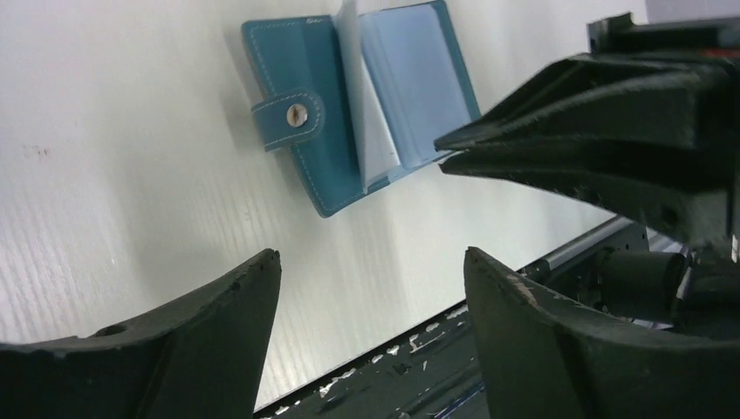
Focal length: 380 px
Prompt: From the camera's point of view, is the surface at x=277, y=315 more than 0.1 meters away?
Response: yep

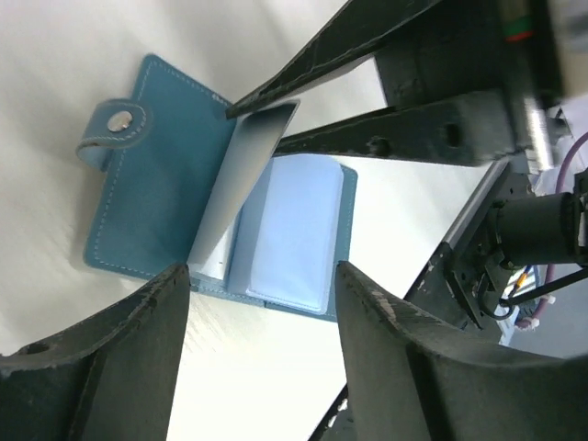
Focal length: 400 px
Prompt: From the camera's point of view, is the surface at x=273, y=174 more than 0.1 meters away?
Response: yep

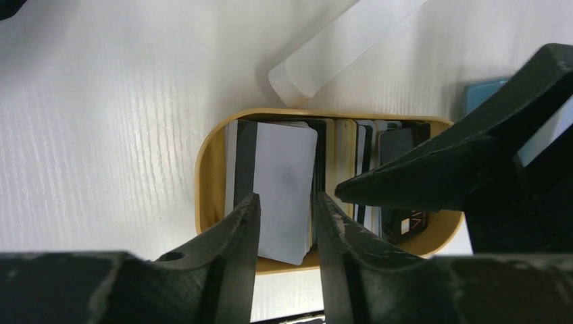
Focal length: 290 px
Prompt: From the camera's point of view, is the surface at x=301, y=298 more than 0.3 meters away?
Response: nope

